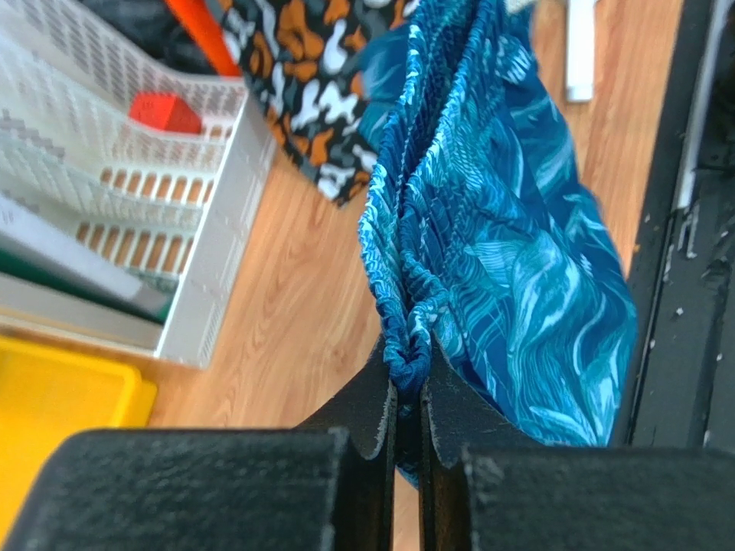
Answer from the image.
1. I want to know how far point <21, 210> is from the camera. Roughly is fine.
It's about 367 mm away.
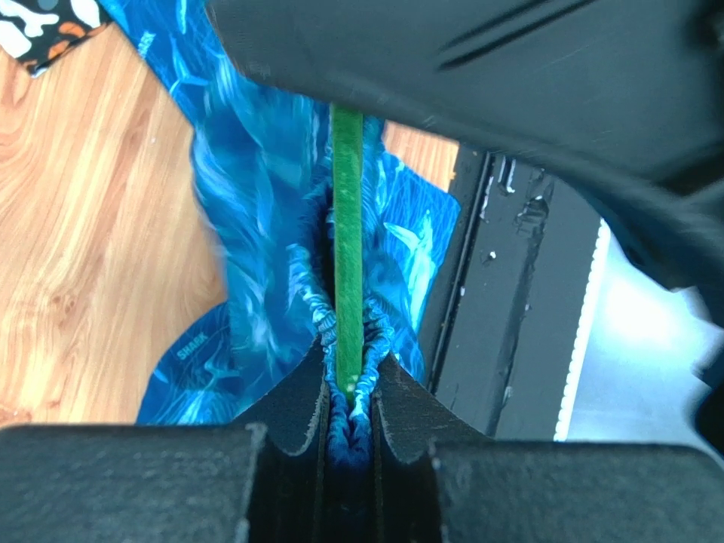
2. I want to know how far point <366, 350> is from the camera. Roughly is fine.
It's about 114 mm away.
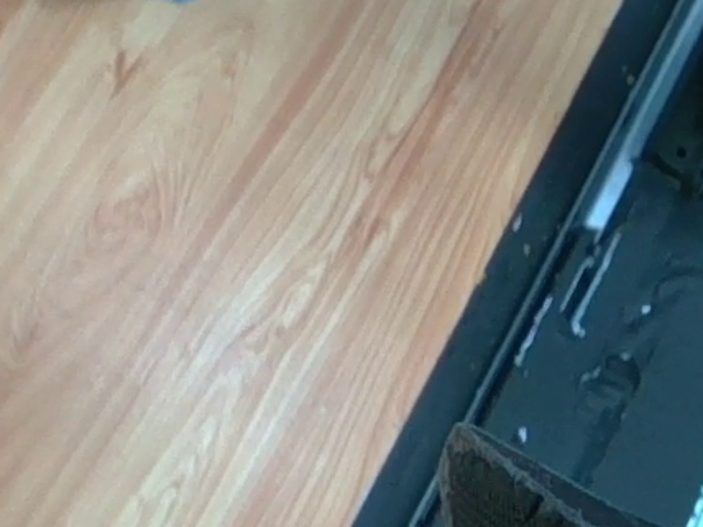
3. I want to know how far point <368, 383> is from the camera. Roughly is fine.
It's about 515 mm away.
